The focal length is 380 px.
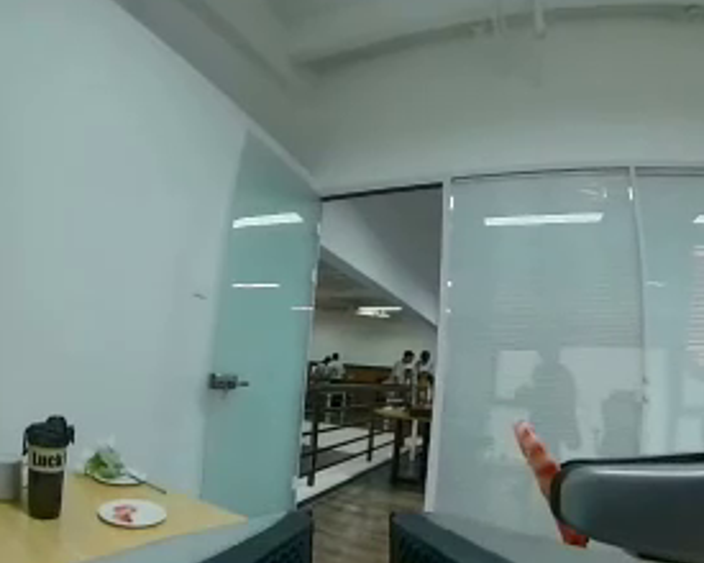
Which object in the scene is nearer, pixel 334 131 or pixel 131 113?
pixel 131 113

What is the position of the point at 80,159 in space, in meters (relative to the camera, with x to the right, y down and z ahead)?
(-0.999, -0.473, 1.250)

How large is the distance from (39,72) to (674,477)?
1753 mm

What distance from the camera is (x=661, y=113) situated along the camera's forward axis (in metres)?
1.914

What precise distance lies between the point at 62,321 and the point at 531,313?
216.6cm

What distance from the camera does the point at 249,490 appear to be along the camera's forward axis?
1.887 meters

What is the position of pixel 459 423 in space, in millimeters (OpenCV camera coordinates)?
(599, 781, 2000)

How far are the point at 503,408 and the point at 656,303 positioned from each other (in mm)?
1000

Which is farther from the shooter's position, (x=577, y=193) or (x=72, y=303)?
(x=577, y=193)

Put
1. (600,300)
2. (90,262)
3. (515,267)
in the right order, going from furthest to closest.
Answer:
(515,267)
(600,300)
(90,262)

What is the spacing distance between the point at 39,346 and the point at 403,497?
3116 millimetres

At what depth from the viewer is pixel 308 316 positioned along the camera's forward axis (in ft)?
8.363

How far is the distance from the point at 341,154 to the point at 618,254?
75.40 inches

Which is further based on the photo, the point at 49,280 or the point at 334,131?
the point at 334,131

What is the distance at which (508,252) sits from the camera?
2.137 m

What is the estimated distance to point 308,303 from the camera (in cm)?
255.7

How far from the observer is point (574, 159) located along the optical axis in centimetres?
208.3

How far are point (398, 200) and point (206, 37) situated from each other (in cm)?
177.6

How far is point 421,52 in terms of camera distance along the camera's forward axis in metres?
2.721

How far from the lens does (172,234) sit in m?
1.651

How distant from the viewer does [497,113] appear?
7.743 ft

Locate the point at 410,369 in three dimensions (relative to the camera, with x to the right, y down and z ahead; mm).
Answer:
(594, 883, 3773)

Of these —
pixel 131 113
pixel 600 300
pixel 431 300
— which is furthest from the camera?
pixel 431 300
